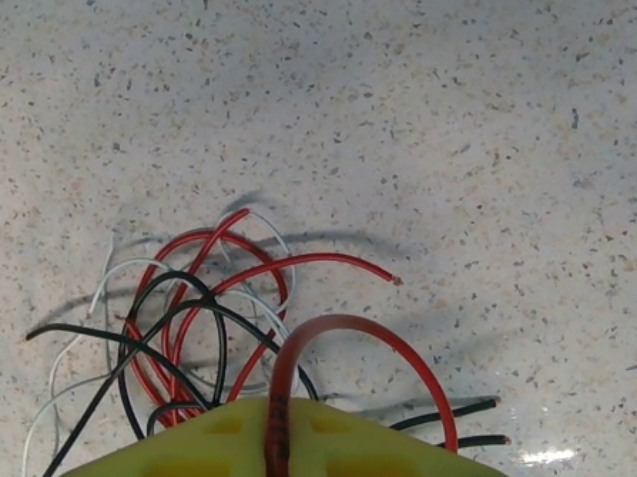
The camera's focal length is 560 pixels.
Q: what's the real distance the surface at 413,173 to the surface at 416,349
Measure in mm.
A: 72 millimeters.
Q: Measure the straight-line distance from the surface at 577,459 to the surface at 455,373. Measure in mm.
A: 56 millimeters.
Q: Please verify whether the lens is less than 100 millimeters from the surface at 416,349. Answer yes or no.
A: No.
